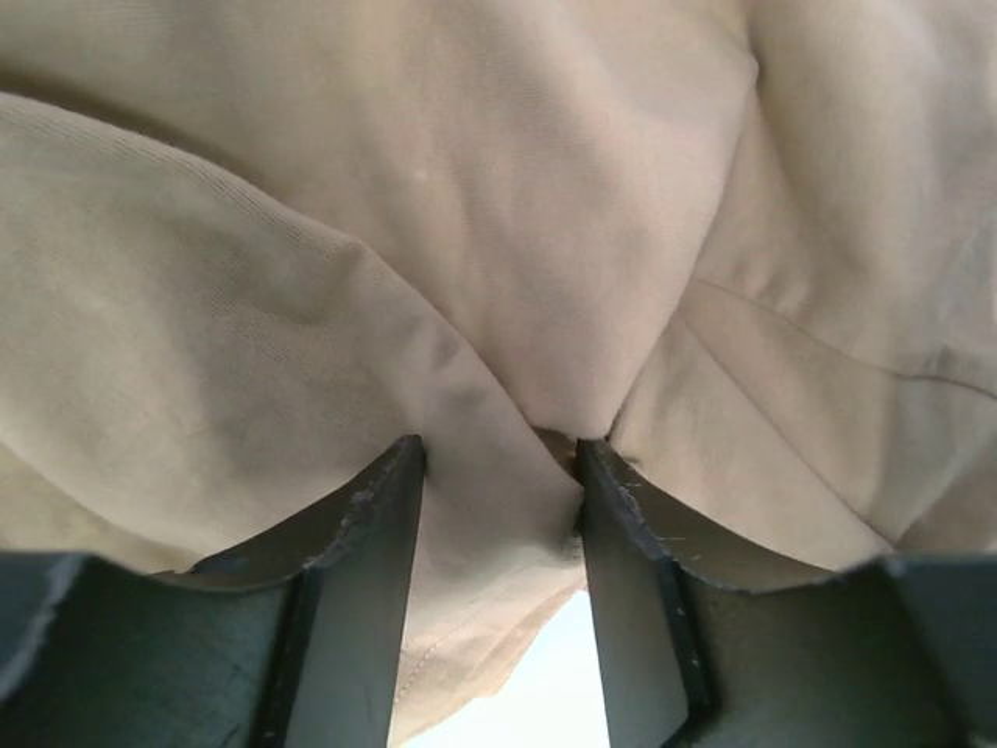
| range to the cloth at pixel (514, 281) from gripper tips | 40 mm |
